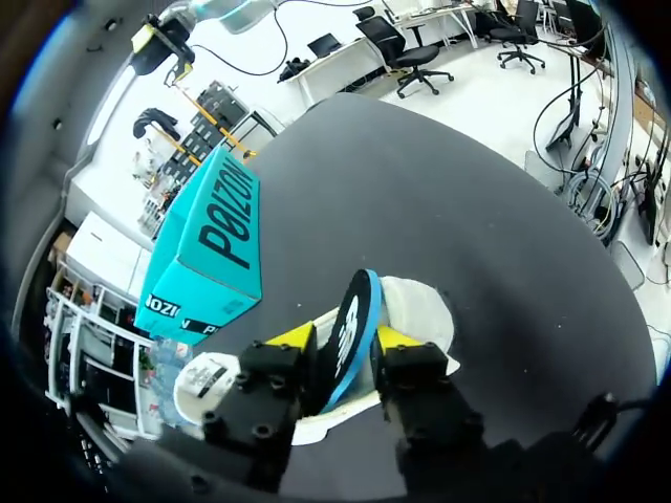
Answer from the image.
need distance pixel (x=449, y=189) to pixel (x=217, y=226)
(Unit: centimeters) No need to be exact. Close to 36 centimeters.
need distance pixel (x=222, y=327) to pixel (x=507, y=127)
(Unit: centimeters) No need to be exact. Close to 186 centimeters.
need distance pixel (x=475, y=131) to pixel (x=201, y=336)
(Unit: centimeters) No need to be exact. Close to 180 centimeters.
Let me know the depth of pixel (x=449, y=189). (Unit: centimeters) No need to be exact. I'd say 25 centimeters.
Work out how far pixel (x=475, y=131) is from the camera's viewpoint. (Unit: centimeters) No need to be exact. About 119 centimeters from the camera.
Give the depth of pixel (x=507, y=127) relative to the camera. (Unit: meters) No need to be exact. It's roughly 1.05 meters from the lens.
